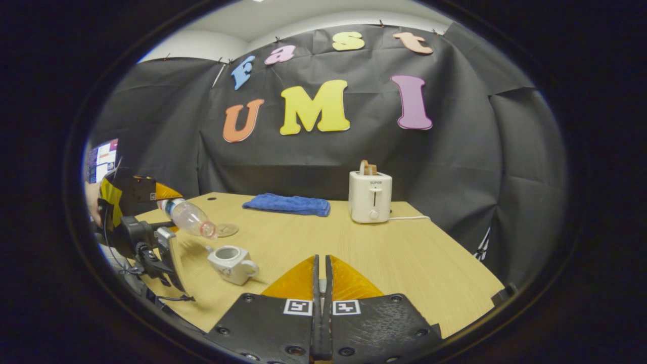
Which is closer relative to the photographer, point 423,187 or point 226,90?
point 423,187

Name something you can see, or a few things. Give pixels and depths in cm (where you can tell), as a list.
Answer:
- folded blue cloth (287, 204): 62.6 cm
- toaster (369, 196): 46.3 cm
- bottle (188, 217)
- coaster (227, 230): 39.4 cm
- teapot (231, 263): 18.4 cm

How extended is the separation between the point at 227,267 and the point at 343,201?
0.611 meters

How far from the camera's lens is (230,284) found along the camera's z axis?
18.8 centimetres

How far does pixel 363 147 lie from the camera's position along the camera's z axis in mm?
647

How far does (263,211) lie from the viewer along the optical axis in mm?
594

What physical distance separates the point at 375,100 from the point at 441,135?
1.090ft

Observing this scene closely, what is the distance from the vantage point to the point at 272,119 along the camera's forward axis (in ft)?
2.505

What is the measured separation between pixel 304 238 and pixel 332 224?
12.2 centimetres

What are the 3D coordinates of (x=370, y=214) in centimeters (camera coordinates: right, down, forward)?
(13.9, 9.6, 46.5)

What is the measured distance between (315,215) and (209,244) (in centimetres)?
37.9

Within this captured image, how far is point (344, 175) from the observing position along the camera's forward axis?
0.704 m

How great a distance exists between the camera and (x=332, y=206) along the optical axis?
67.4 centimetres

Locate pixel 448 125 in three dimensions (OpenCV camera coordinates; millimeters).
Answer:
(527, -299, 485)

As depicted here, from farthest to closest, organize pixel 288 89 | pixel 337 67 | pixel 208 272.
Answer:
1. pixel 288 89
2. pixel 337 67
3. pixel 208 272

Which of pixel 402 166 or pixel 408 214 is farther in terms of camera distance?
pixel 402 166

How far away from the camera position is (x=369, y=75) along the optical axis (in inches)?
22.44

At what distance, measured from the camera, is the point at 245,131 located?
810mm
